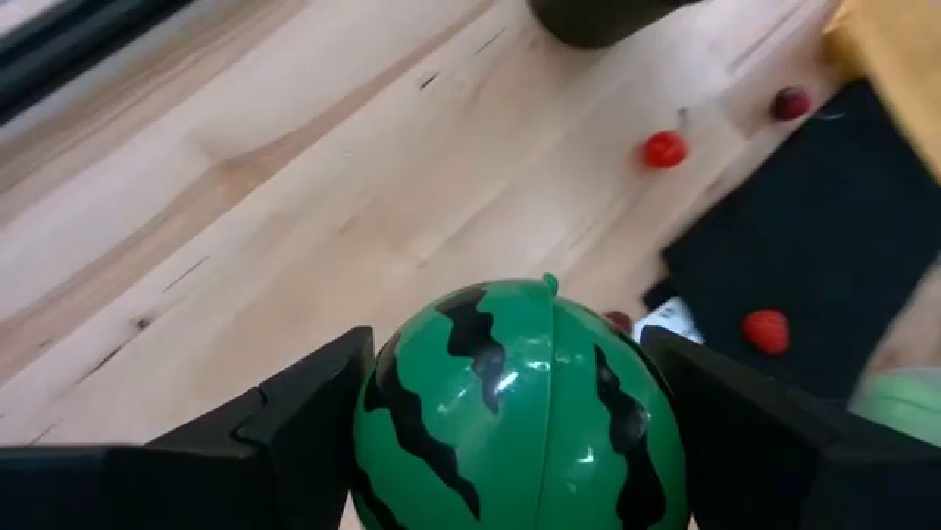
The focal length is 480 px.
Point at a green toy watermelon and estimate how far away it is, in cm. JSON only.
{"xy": [518, 433], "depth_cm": 7.0}
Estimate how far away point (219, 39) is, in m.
0.252
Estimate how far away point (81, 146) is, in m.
0.233
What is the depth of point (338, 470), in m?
0.085
